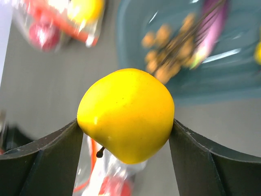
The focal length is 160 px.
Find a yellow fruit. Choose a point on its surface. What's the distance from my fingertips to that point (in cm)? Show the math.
Where the fingertips would meet: pixel (126, 121), depth ≈ 14.9 cm
Yellow fruit: pixel (126, 106), depth ≈ 10.7 cm
Forward = object depth - fingertip depth = 10.7 - 14.9 = -4.2 cm
Right of the fingertips ≈ 0.1 cm
Down from the fingertips ≈ -1.6 cm
Straight-line distance = sqrt(forward^2 + right^2 + down^2) = sqrt((-4.2)^2 + 0.1^2 + (-1.6)^2) = 4.5 cm
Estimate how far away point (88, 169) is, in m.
0.436
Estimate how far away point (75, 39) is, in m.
0.471
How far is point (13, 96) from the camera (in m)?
0.586
